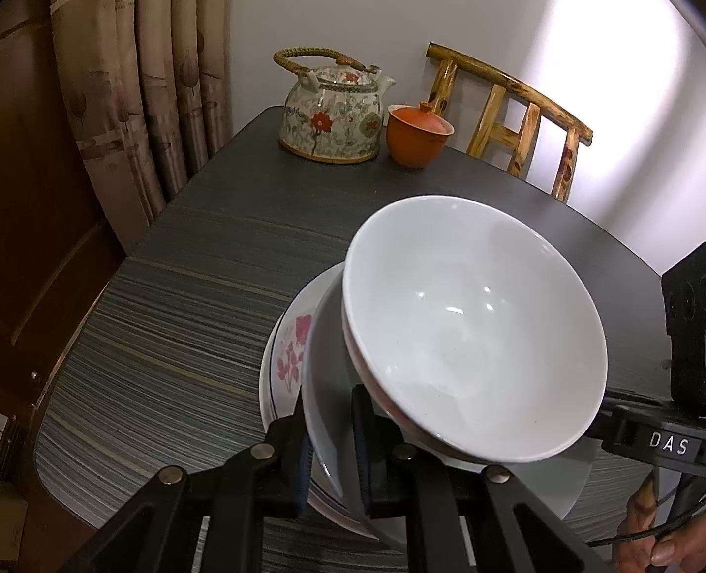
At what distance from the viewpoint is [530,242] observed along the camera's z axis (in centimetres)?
13.0

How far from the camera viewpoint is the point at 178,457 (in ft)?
0.462

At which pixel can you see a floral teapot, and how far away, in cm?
(333, 115), 30.3 cm

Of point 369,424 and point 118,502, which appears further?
point 118,502

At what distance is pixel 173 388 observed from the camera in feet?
0.543

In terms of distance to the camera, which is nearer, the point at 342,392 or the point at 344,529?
the point at 342,392

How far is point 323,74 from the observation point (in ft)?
0.945

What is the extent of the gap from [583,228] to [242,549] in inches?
24.94

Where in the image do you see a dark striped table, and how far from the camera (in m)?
(193,317), 0.199 m

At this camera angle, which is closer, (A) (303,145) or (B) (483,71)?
(A) (303,145)

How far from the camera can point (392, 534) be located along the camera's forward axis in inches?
2.77

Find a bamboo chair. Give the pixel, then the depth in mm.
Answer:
(527,136), 510 mm

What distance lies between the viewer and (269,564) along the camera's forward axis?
0.113 meters

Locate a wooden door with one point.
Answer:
[11, 194]

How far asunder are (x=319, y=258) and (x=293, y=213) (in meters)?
0.061

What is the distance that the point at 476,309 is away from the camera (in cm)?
14.5

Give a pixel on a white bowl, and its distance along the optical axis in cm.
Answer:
(473, 327), 14.2 cm

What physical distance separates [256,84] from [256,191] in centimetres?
56.2

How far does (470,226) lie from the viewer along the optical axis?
0.449 ft

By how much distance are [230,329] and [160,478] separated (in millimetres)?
152

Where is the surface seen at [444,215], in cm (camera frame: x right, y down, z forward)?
(4.2, -3.3, 13.3)

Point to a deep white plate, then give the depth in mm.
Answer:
[325, 366], 108 mm

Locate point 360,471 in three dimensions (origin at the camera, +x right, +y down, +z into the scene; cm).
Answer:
(0.3, 5.2, 7.4)
